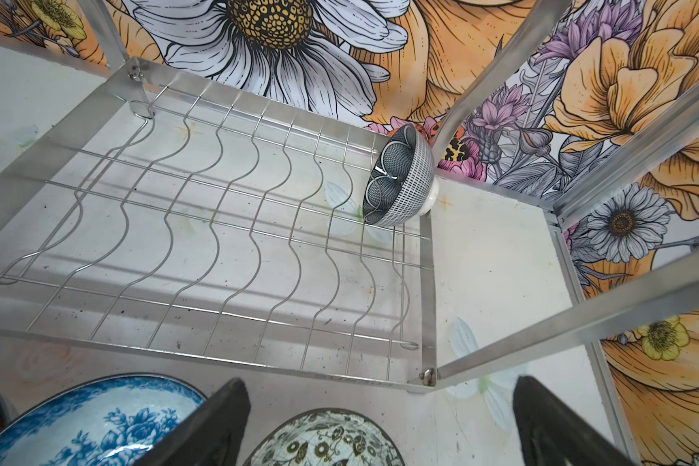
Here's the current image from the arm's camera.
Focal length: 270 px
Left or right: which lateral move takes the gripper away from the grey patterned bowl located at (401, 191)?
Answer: left
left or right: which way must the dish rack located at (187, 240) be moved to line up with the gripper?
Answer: right
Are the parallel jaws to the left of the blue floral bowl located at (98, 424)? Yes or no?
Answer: No.
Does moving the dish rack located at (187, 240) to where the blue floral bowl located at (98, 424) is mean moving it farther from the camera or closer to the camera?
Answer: closer
